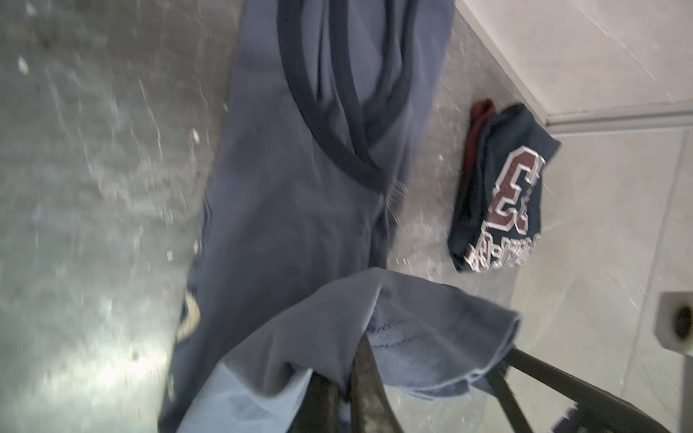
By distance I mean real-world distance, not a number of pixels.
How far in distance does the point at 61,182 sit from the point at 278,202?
0.385 feet

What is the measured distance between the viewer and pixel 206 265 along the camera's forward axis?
0.563ft

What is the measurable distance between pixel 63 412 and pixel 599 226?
2.500 feet

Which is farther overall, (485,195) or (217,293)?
(485,195)

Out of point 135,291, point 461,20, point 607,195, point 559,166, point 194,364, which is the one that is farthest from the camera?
point 559,166

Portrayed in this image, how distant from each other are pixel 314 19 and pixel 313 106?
61 millimetres

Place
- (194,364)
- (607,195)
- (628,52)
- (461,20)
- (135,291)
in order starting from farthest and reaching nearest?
(607,195)
(628,52)
(461,20)
(194,364)
(135,291)

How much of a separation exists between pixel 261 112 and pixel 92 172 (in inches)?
4.02

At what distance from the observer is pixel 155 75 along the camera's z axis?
0.469ft

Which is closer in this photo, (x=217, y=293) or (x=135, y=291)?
(x=135, y=291)

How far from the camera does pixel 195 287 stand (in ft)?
0.556

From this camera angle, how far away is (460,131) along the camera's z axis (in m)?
0.334

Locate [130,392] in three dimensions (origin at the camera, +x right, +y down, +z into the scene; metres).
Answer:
(-0.140, 0.111, 0.157)

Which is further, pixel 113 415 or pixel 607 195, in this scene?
pixel 607 195

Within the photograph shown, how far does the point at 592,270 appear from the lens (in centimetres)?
48.6

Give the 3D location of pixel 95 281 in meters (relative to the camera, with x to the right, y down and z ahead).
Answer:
(-0.145, 0.039, 0.140)

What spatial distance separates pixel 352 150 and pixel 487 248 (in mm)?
242

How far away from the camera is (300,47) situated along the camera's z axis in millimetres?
188

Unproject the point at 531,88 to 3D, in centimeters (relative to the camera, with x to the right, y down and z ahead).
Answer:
(34.6, -21.0, 45.1)

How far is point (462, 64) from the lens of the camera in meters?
0.315

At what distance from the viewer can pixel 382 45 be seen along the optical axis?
0.768ft

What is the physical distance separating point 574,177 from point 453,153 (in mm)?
400

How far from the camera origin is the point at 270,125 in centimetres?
18.4
